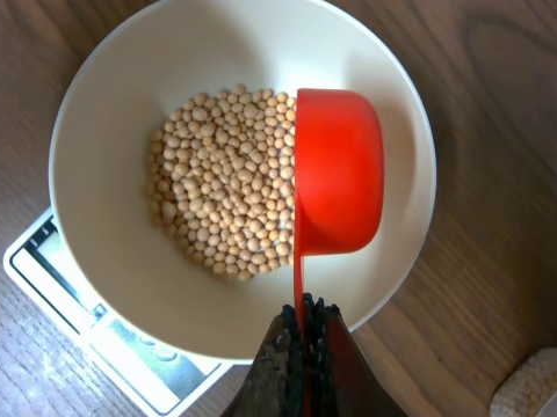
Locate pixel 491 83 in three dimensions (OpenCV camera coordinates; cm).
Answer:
(16.2, -9.5, 27.7)

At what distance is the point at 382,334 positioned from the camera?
267mm

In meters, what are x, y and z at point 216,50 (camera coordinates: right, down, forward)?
(-0.032, -0.083, 0.197)

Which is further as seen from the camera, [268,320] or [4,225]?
[4,225]

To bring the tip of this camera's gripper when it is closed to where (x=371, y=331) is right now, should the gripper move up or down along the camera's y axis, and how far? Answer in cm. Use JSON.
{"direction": "down", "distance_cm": 5.4}

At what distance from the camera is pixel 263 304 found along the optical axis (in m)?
0.204

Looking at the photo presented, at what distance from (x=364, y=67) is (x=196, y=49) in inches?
3.35

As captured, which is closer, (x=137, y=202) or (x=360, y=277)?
(x=360, y=277)

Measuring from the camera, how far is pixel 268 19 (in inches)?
7.17

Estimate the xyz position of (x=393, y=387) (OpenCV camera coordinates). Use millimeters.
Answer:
(83, 129, 266)

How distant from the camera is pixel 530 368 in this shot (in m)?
0.252

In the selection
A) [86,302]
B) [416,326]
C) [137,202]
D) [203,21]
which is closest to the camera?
[203,21]

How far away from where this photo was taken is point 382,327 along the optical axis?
26.7 centimetres

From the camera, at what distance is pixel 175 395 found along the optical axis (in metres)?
0.246

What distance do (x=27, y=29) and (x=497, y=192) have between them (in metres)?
0.356

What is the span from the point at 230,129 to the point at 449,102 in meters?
0.169

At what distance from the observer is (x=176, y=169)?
21.6cm

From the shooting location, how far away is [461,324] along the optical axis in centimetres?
27.0

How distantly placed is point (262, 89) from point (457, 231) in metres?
0.173

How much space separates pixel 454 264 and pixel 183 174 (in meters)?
0.200

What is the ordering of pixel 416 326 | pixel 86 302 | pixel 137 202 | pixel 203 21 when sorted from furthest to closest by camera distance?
pixel 416 326 → pixel 86 302 → pixel 137 202 → pixel 203 21

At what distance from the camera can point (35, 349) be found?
0.848ft

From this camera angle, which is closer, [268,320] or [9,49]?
[268,320]

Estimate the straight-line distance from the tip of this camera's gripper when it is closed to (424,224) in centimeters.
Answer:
9.7

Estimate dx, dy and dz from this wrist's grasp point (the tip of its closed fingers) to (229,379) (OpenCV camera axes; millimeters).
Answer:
(-38, 84, 167)

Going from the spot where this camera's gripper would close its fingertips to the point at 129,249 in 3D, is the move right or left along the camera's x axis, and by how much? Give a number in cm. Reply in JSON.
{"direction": "left", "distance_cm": 7.9}

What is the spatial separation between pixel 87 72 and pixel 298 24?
0.098 meters
